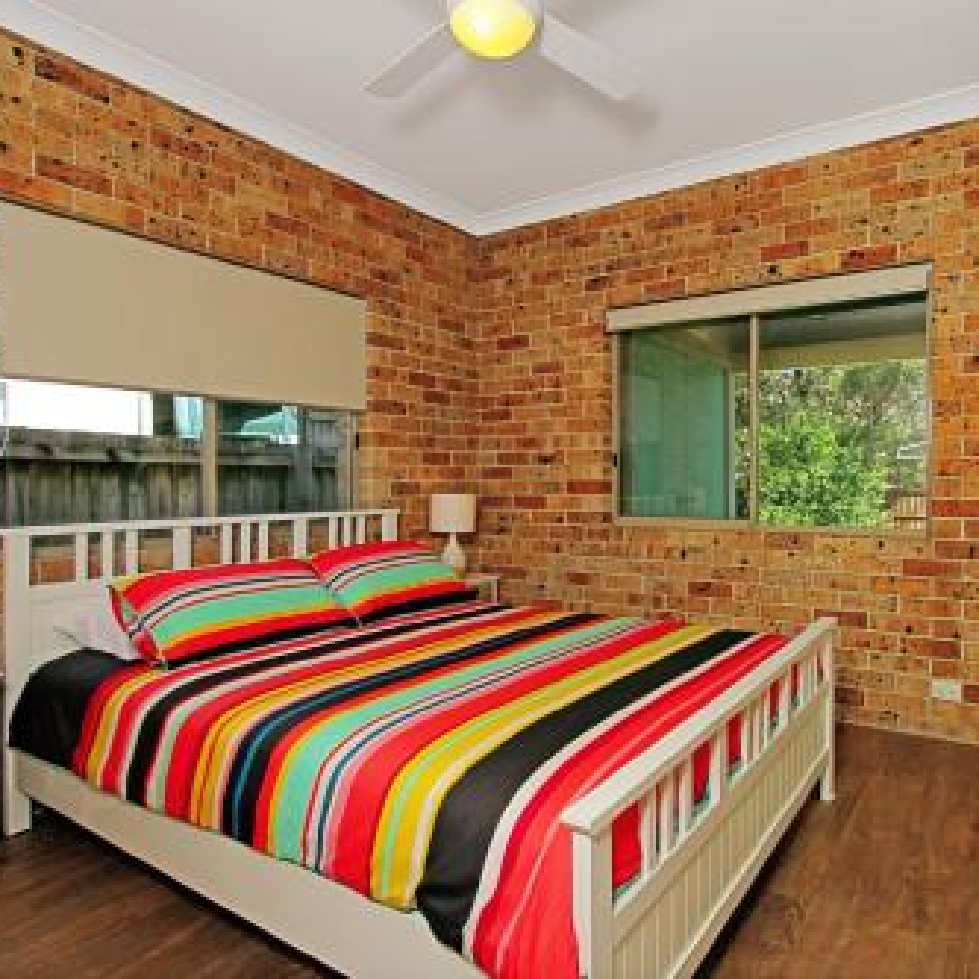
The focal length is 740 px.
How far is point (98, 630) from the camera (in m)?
2.389
